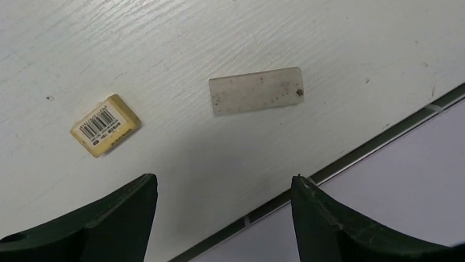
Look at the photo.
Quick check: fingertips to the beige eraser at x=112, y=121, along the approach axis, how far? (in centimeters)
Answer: 4.2 cm
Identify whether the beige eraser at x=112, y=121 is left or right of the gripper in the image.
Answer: Left
